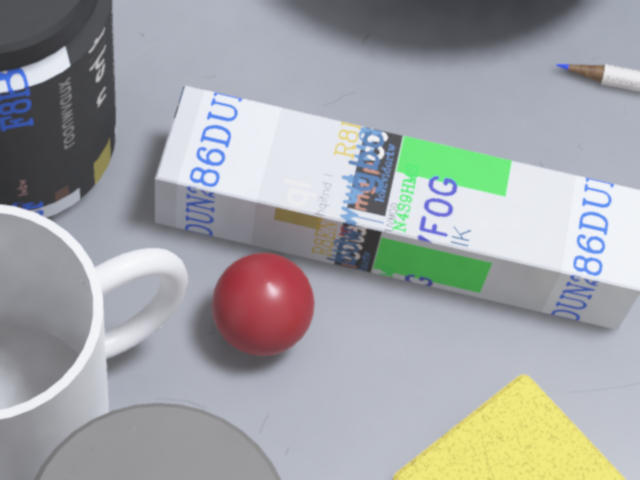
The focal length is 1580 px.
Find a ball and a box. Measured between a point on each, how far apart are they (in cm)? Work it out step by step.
Ball: at (263, 304), depth ≈ 59.3 cm
Box: at (401, 207), depth ≈ 62.0 cm
Offset in the image plane ≈ 6.5 cm
Depth offset = 62.0 − 59.3 = 2.7 cm
Total distance = √(offset in the image plane² + depth offset²) = √(6.5² + 2.7²) = 7.0 cm
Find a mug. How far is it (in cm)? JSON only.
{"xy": [58, 331], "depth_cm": 60.9}
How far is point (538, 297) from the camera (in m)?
0.634
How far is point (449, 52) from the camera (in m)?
0.703
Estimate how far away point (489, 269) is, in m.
0.623
